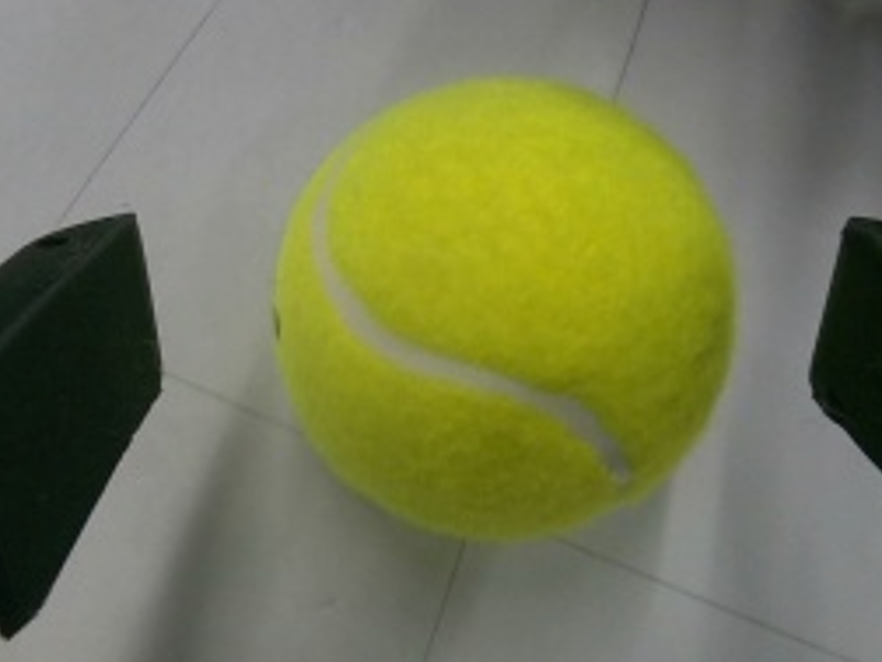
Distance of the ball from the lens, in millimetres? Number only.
85
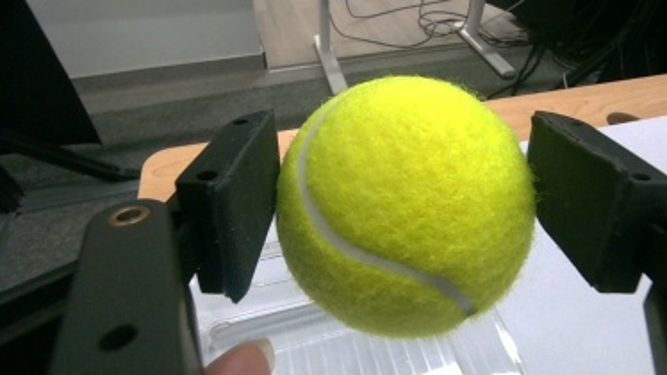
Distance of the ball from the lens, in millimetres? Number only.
67
